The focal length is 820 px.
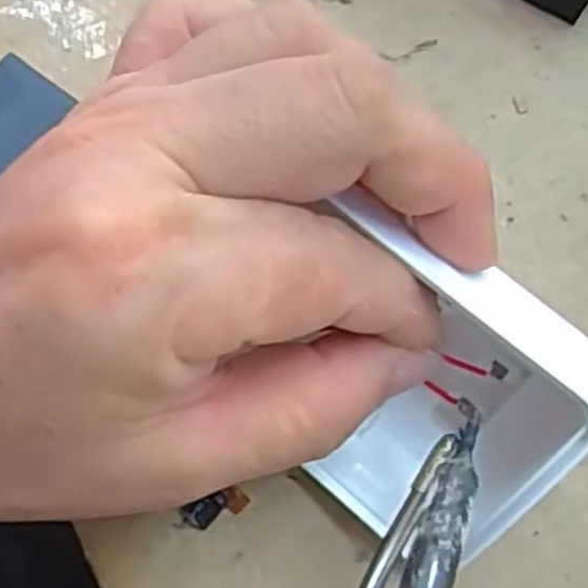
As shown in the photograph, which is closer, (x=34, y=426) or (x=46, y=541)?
(x=34, y=426)

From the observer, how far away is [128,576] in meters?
0.178

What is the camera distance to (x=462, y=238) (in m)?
0.149

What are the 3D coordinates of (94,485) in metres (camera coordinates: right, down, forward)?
(-0.033, 0.032, 0.138)

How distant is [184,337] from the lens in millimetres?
120

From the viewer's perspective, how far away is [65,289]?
115mm

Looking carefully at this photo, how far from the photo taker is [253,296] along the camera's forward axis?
122mm

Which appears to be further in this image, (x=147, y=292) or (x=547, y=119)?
(x=547, y=119)

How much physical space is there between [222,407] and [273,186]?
4.1cm

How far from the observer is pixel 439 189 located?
0.139 meters

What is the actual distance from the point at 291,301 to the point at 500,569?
3.74 inches

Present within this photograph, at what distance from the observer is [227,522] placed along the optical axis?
0.603 feet

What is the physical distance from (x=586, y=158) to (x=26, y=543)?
279mm

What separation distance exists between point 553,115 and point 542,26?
3.1 centimetres

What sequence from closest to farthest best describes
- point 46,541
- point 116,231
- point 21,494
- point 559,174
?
point 116,231
point 21,494
point 559,174
point 46,541

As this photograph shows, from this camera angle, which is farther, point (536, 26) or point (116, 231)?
point (536, 26)

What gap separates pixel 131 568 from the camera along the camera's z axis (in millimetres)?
178

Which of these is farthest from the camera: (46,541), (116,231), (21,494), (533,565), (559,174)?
(46,541)

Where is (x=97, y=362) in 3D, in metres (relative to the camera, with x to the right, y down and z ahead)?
(-0.028, 0.010, 0.118)

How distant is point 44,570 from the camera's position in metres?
0.361

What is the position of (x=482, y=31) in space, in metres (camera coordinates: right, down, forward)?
(0.055, -0.077, 0.236)

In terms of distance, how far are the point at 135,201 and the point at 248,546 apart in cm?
9.5
